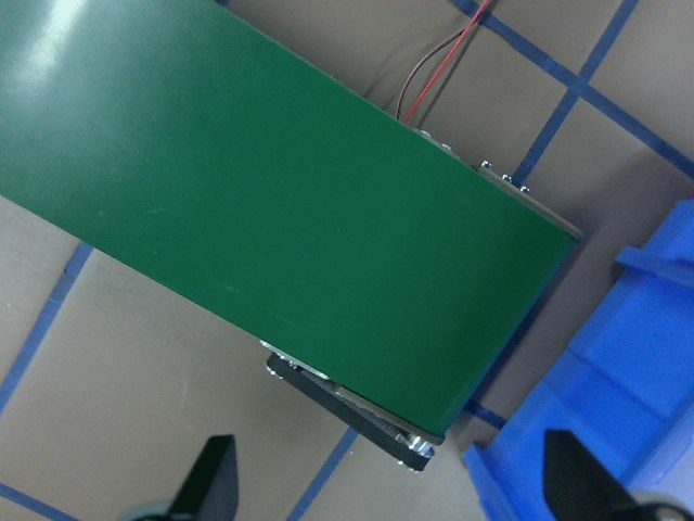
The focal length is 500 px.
**Question:** is the camera less than 670 millimetres away from pixel (x=625, y=259)
**Answer:** yes

**Question:** I want to know how far pixel (x=660, y=208) is from the camera. Report lengths in mm.
**Answer:** It's roughly 374 millimetres from the lens.

**Question:** How far do you reckon pixel (x=517, y=295) is from pixel (x=95, y=261) (mm)?
**Answer:** My estimate is 285 millimetres.

**Question:** camera to pixel (x=492, y=27) distance pls
Report lengths in mm.
**Answer:** Around 343 millimetres.

**Question:** Give me the depth of pixel (x=517, y=339). Report lengths in mm.
**Answer:** The depth is 386 millimetres.

**Question:** Let me know the depth of pixel (x=517, y=295). Report lengths in mm.
**Answer:** Depth: 305 millimetres.

